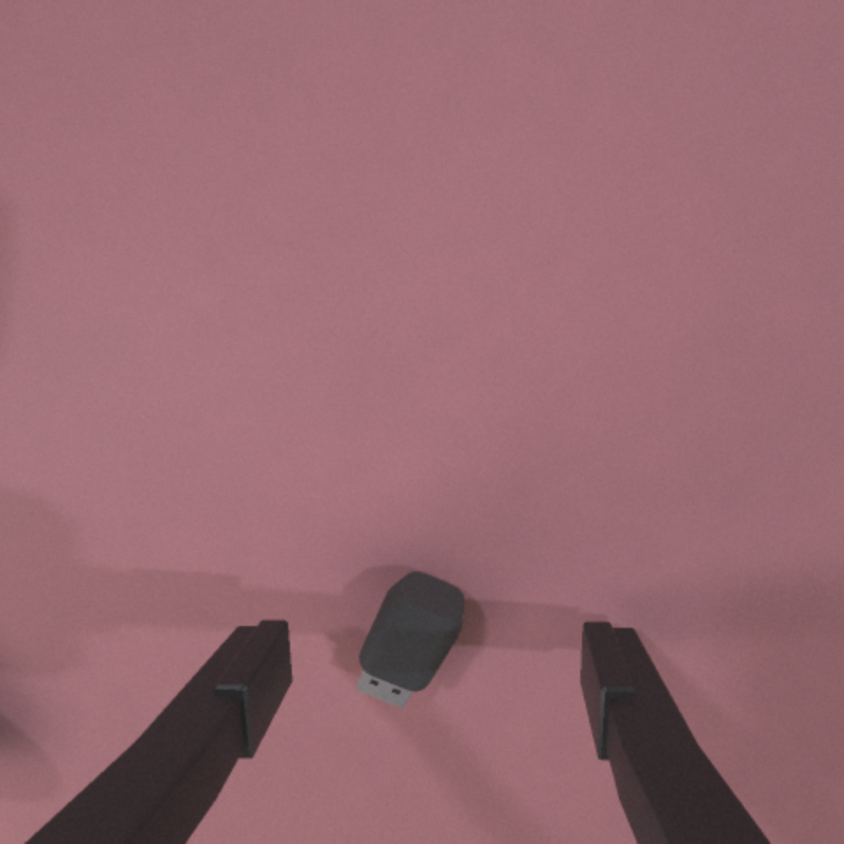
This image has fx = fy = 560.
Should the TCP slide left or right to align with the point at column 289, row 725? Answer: Left.
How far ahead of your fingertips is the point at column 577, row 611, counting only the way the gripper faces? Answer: Around 6 mm.
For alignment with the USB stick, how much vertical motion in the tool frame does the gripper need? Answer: 2 mm up.
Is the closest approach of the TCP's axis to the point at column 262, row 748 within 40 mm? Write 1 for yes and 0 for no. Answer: 0
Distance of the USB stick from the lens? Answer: Around 110 mm.
